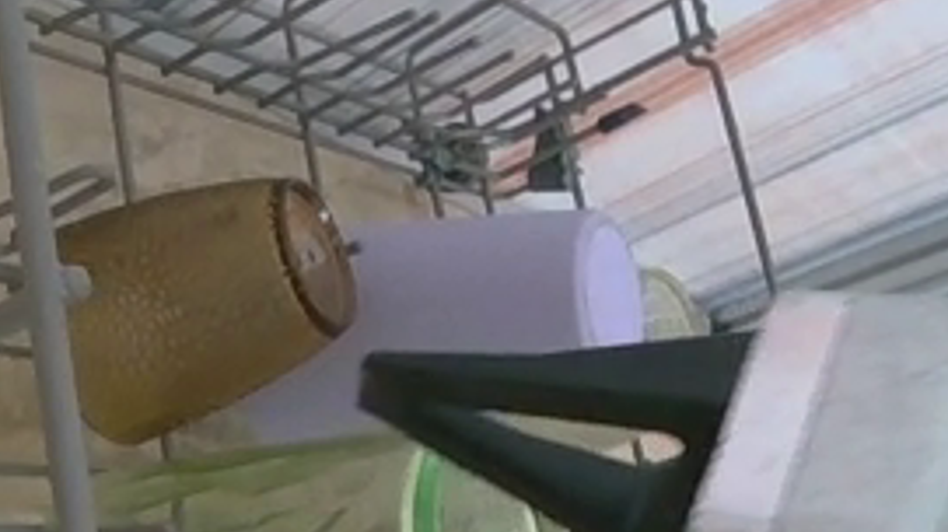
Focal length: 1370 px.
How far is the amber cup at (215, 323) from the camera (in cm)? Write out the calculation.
Real span ≈ 6.4 cm
Endpoints: (191, 191), (230, 405)
Apparent span = √((230 - 191)² + (405 - 191)²) = 218 px
Distance from the camera = focal length × real span / apparent span = 1370 × 6.4 / 218 = 40.2 cm
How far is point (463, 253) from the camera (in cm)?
44.3
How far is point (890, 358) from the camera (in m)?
0.147
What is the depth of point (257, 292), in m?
0.391
